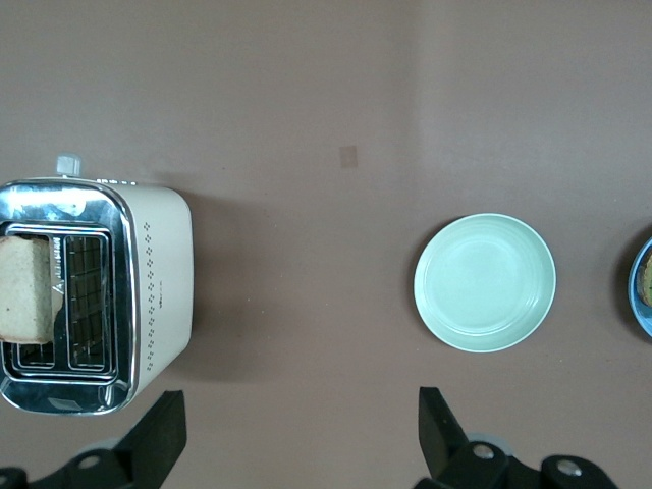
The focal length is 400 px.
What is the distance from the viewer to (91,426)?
0.609 meters

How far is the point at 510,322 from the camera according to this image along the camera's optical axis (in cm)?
56.9

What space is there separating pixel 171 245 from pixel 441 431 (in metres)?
0.432

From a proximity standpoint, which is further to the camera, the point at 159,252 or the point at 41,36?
the point at 41,36

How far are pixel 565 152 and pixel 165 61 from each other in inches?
22.57

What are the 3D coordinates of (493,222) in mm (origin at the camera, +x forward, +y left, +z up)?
(547, -228, 36)

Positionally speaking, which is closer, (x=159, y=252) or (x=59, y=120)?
(x=159, y=252)

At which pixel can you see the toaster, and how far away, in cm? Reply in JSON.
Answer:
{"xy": [161, 280], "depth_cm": 45.3}

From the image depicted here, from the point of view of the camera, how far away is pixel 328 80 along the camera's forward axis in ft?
1.783

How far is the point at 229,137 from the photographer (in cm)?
55.5

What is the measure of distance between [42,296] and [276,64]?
40.0 cm

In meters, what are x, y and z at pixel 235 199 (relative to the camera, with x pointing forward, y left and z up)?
(0.565, 0.134, 0.071)

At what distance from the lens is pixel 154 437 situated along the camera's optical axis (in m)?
0.123

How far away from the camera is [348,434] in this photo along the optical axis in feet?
1.987

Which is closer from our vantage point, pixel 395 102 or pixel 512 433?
pixel 395 102

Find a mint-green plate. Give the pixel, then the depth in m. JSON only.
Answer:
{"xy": [485, 282], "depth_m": 0.566}

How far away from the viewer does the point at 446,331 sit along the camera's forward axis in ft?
1.863

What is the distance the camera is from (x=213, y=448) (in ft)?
2.007

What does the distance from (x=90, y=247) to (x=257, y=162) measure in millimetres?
241
